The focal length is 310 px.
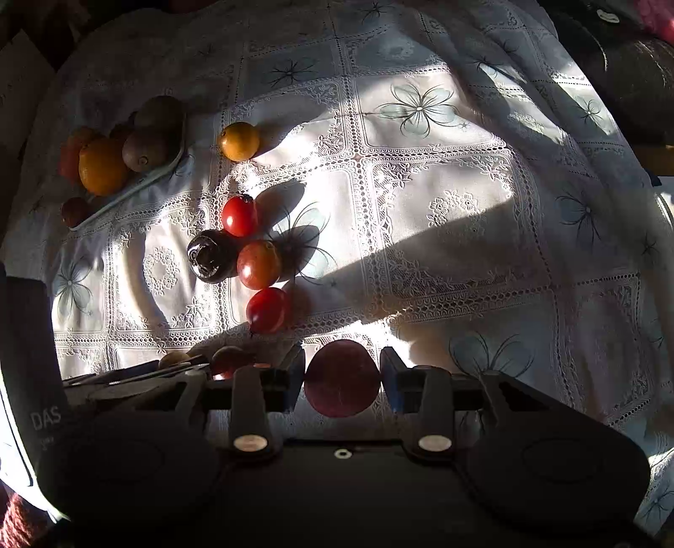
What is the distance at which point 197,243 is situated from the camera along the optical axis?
9.21 inches

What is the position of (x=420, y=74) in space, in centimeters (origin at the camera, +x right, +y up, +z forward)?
(8.0, 21.6, 27.4)

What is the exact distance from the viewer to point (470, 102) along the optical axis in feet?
0.855

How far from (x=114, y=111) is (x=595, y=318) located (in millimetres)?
697

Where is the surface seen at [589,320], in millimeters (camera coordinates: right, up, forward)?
(203, -34, 200)

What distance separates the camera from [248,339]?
24.1cm

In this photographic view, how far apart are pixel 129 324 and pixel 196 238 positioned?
4.45 inches

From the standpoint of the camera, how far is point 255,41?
35.4cm

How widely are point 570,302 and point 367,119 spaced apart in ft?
0.770

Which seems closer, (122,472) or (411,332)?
(122,472)

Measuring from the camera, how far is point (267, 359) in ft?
0.764

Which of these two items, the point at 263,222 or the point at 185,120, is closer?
the point at 263,222

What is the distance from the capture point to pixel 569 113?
365mm

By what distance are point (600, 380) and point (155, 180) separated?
456mm

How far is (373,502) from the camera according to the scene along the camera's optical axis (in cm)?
4.3

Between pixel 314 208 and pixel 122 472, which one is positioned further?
pixel 314 208

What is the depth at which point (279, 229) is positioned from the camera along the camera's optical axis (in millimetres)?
249

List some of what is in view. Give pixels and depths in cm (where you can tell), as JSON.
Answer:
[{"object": "dark red fruit", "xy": [342, 381], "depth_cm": 12.8}, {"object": "loose orange", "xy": [239, 141], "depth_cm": 25.1}, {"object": "dark sleeve", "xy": [30, 358]}]
